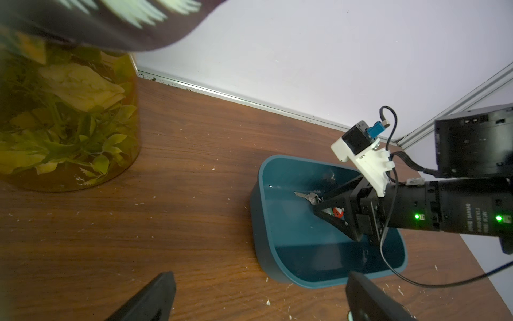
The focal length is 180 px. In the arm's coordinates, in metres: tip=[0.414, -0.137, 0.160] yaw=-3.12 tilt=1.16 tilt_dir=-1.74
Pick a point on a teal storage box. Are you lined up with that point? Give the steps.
Teal storage box: pixel (307, 254)
Spot straight below the gripper: (204, 298)
Offset right in the image ≈ 0.148 m
Offset up in the image ≈ 0.059 m
Image right, in the arm's axes = (cos(yaw), sin(yaw)) = (cos(-3.12), sin(-3.12)) = (-1.000, -0.022)
Image up, in the arm's axes = (-sin(yaw), cos(yaw)) = (0.022, -1.000)
Move = offset right * image right + offset up * image up = 0.148 * (-1.000, -0.022) + 0.059 * (0.022, -1.000) = (-0.147, -0.062) m
Target = tip + move = (0.414, -0.137) + (-0.147, -0.062) = (0.267, -0.199) m
Length of the move = sqrt((-0.147)^2 + (-0.062)^2) = 0.160 m
Lined up (within 0.02 m)? 0.160 >= 0.02, so no
